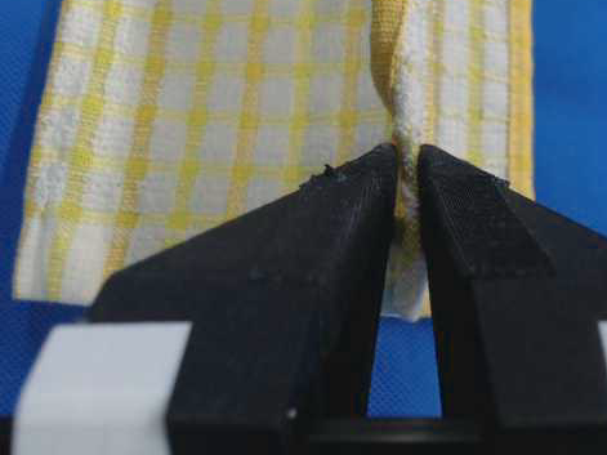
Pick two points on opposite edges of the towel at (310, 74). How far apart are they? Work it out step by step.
True size ≈ 13.5 cm
Opposite edges: (49, 67), (532, 80)
Apparent size = sqrt((532 - 49)^2 + (80 - 67)^2) = 483 px
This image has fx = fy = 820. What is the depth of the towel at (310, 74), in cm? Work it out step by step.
Depth = focal length * true size / apparent size = 820 * 13.5 / 483 = 22.9 cm
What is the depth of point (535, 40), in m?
0.257
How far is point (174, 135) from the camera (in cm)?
21.6
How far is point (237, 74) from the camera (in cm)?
22.4
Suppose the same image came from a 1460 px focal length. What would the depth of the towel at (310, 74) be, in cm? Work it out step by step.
Depth = focal length * true size / apparent size = 1460 * 13.5 / 483 = 40.8 cm
